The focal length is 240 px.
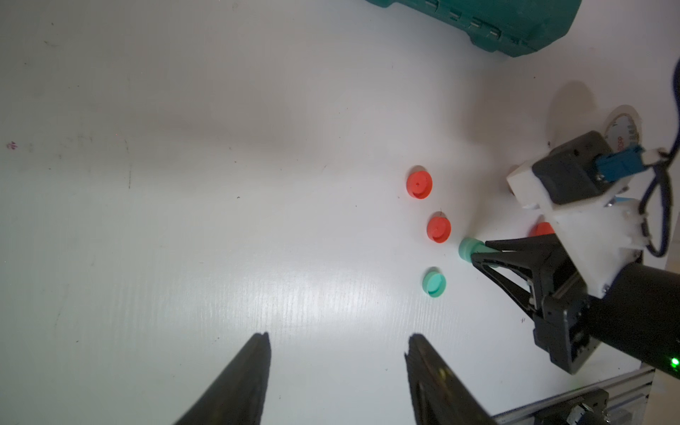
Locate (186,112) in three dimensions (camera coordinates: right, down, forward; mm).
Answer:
(-109, -66, 169)

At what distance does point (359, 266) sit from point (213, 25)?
0.708ft

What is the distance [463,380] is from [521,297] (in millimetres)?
151

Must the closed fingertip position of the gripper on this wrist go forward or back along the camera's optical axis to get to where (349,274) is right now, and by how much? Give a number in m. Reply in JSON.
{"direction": "forward", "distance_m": 0.135}

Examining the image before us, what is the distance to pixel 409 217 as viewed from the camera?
0.24m

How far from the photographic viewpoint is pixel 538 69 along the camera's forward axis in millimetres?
280

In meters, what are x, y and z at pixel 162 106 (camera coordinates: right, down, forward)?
(-0.122, -0.068, 0.163)

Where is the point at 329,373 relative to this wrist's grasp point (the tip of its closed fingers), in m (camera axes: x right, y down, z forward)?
(-0.010, 0.101, 0.142)

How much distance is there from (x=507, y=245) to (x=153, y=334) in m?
0.33

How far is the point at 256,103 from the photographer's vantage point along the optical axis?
183mm

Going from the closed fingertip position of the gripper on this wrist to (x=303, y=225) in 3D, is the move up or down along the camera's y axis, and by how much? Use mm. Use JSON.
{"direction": "up", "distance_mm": 40}

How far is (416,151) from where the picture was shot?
0.779 feet

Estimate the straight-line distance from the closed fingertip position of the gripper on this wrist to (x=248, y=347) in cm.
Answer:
3.5

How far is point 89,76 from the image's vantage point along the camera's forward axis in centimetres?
14.9

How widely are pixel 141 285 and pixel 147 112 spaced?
0.12 m

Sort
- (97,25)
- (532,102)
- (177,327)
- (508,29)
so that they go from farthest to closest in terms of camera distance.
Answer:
(532,102) > (508,29) > (177,327) > (97,25)

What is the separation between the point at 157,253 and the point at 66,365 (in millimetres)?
91

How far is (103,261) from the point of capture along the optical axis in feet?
0.54

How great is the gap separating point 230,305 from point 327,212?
108mm

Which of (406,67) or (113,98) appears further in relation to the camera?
(406,67)

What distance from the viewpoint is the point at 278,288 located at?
208 mm

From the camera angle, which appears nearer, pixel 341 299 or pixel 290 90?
pixel 290 90

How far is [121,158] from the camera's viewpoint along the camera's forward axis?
160mm

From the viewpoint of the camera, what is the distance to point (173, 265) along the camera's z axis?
7.02 inches

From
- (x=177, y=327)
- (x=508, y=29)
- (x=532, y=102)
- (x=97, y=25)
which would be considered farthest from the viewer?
(x=532, y=102)

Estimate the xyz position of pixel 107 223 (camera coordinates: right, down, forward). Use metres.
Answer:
(-0.158, 0.007, 0.161)

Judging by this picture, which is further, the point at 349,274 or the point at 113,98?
the point at 349,274
